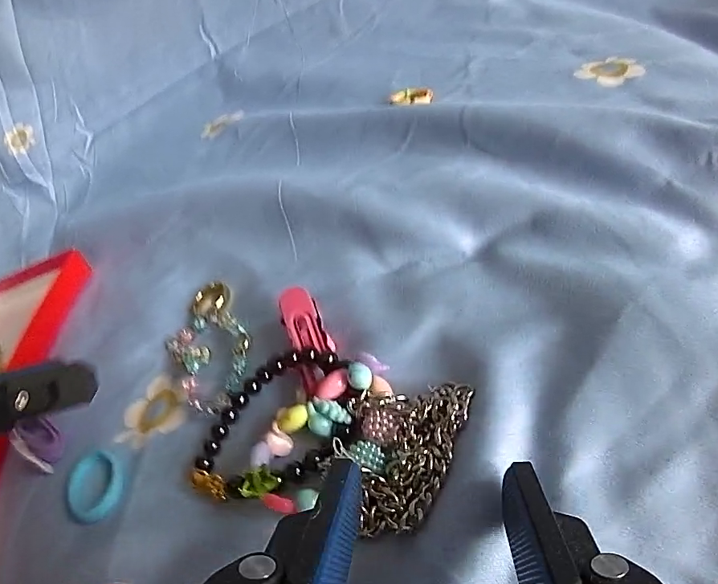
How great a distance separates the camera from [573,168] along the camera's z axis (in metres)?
0.198

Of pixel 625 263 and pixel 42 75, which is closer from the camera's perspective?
pixel 625 263

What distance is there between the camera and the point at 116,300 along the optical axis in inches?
12.57

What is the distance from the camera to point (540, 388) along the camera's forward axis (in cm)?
13.9

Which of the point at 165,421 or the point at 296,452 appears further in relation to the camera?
the point at 165,421

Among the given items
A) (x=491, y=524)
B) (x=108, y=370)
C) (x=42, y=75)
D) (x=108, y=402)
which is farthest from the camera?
(x=42, y=75)

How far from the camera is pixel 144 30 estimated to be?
1.616 feet

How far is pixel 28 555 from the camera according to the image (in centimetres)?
18.3

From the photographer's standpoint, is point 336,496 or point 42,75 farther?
point 42,75

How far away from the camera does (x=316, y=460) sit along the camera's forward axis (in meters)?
0.155

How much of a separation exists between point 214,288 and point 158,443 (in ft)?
0.307

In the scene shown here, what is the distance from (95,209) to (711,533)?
0.525 meters

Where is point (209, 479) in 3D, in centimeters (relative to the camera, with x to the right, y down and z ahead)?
(-5.7, 6.7, 16.8)

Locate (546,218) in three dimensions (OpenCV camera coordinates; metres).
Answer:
(0.076, -0.031, 0.191)

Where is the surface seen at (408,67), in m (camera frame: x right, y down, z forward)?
(0.034, -0.178, 0.363)

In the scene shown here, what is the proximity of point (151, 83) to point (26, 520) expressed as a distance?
0.471 meters

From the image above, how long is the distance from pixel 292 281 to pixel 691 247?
17.5 cm

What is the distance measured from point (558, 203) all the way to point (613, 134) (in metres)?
0.046

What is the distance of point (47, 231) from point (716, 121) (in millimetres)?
651

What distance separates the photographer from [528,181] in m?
0.208

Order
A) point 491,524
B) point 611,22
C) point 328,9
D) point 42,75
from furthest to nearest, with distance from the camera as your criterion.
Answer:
point 42,75
point 328,9
point 611,22
point 491,524

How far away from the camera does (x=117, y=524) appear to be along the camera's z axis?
17.2 cm

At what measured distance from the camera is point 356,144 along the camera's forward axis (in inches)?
11.39
